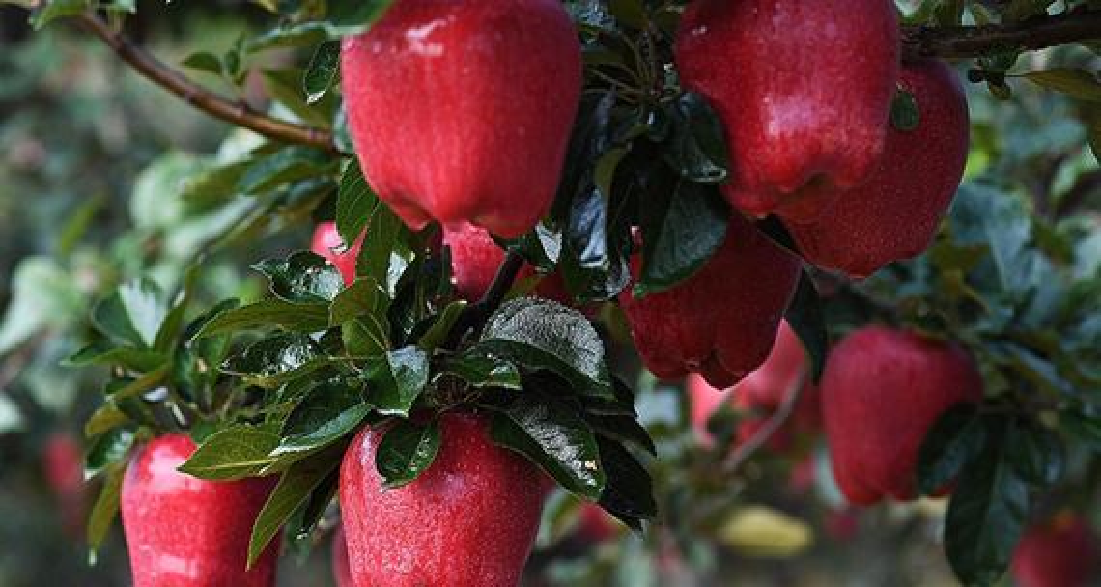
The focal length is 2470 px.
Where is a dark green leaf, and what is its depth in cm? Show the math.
Position in the image: (553, 443)
Opposite edges: (508, 406), (603, 483)
Apparent span = sqrt((603 - 508)^2 + (483 - 406)^2) = 122 px
Real span ≈ 4.0 cm
Depth = focal length * real span / apparent span = 2470 * 4.0 / 122 = 81.0 cm
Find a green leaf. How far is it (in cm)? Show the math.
Position in the image: (549, 342)
Opposite edges: (491, 317), (607, 369)
Apparent span = sqrt((607 - 491)^2 + (369 - 317)^2) = 127 px
Real span ≈ 4.2 cm
Depth = focal length * real span / apparent span = 2470 * 4.2 / 127 = 81.7 cm
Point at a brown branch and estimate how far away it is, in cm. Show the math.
Position in the image: (203, 93)
Opposite edges: (78, 18), (337, 151)
Apparent span = sqrt((337 - 78)^2 + (151 - 18)^2) = 291 px
Real span ≈ 12.5 cm
Depth = focal length * real span / apparent span = 2470 * 12.5 / 291 = 106.1 cm
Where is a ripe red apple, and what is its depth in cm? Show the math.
Position in the image: (897, 184)
Opposite edges: (839, 269), (962, 89)
Apparent span = sqrt((962 - 839)^2 + (269 - 89)^2) = 218 px
Real span ≈ 7.3 cm
Depth = focal length * real span / apparent span = 2470 * 7.3 / 218 = 82.7 cm
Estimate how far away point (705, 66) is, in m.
0.774
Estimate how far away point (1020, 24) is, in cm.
83.1
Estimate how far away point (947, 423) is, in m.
1.143
